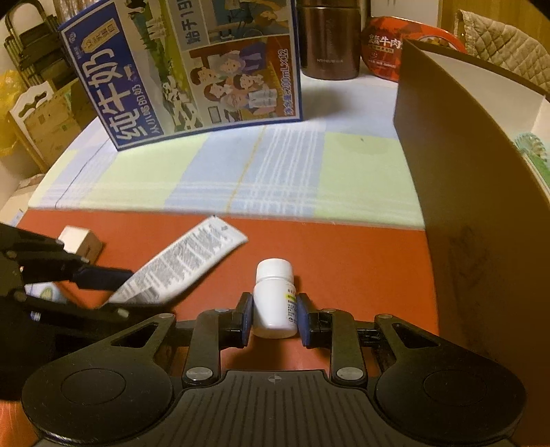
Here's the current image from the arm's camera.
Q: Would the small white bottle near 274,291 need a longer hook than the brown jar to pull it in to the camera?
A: no
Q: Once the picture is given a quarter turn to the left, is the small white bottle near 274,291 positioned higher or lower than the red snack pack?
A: lower
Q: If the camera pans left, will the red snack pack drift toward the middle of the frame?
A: no
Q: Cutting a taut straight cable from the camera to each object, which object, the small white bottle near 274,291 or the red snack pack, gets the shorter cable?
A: the small white bottle
